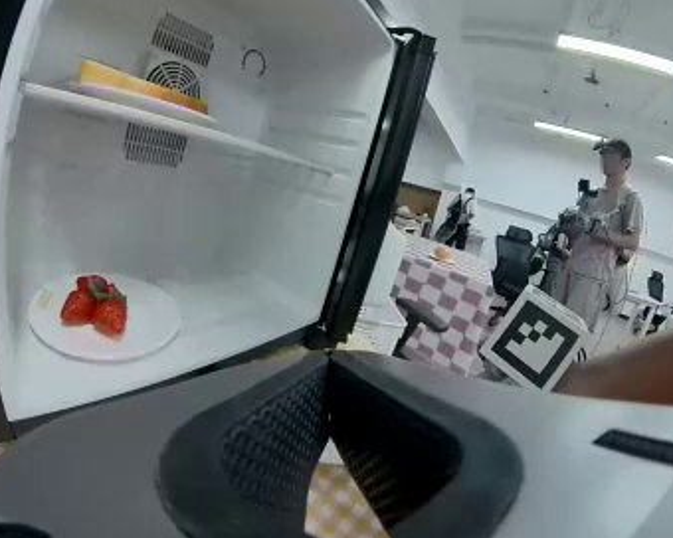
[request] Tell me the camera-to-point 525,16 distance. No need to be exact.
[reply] Approximately 2308mm
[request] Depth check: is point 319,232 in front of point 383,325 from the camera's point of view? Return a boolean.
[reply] True
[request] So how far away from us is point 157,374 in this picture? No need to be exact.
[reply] Approximately 250mm
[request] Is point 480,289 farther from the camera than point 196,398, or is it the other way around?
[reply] Point 480,289
